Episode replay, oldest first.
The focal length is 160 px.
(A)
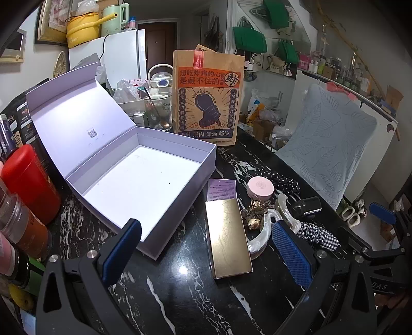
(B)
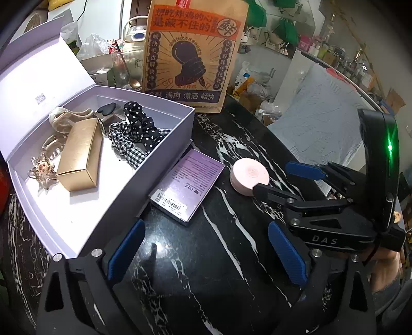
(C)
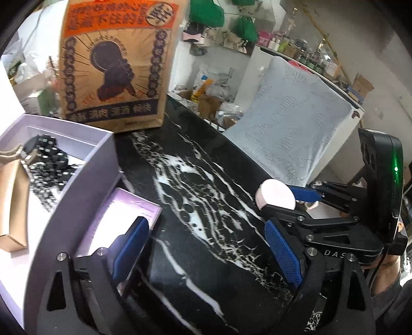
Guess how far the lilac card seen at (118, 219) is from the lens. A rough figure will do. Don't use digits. one hundred sixteen millimetres
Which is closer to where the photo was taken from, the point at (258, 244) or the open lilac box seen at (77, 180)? the open lilac box seen at (77, 180)
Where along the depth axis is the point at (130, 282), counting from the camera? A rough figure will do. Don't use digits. ninety-eight millimetres
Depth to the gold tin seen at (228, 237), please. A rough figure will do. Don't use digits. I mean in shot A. one hundred seventy-seven millimetres
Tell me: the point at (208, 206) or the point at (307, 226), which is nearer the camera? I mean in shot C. the point at (307, 226)
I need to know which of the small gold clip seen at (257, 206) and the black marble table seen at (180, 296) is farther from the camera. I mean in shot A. the small gold clip
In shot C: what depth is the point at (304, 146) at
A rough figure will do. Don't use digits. five hundred seventy-eight millimetres
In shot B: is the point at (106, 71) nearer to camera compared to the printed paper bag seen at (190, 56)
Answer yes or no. no
